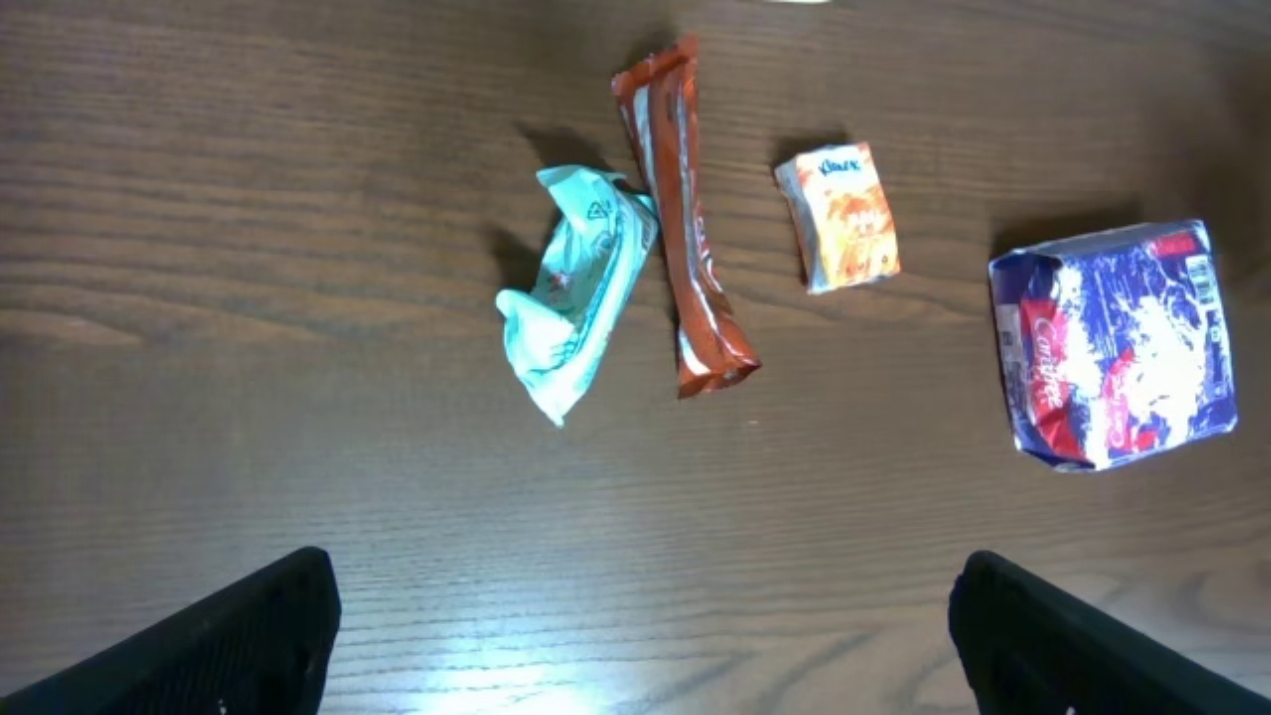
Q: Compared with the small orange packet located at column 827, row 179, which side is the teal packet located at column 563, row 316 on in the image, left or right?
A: left
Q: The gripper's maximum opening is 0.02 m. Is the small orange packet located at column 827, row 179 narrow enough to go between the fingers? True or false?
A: false
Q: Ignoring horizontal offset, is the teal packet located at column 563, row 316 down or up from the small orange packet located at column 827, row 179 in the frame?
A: down
